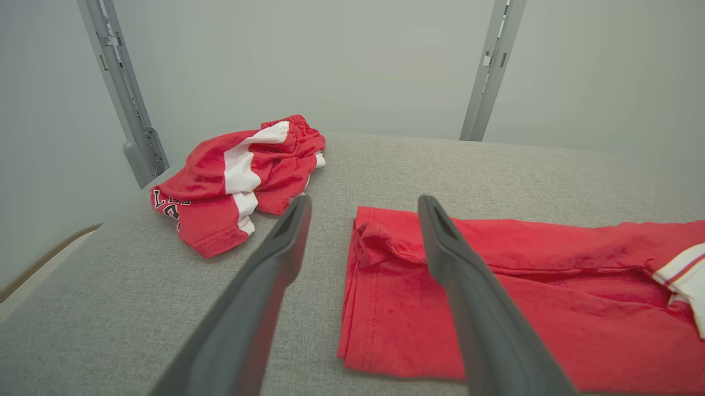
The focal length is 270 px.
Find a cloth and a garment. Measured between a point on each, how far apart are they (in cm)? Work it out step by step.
Cloth: at (243, 175), depth: about 27.8 cm
Garment: at (576, 273), depth: about 23.0 cm
Gap across the image: about 32.2 cm
Depth gap = 27.8 - 23.0 = 4.8 cm
Distance = sqrt(gap across the image^2 + depth gap^2) = sqrt(32.2^2 + 4.8^2) = 32.6 cm
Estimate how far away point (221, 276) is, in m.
0.234
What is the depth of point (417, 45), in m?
0.695
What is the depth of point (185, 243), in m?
0.241
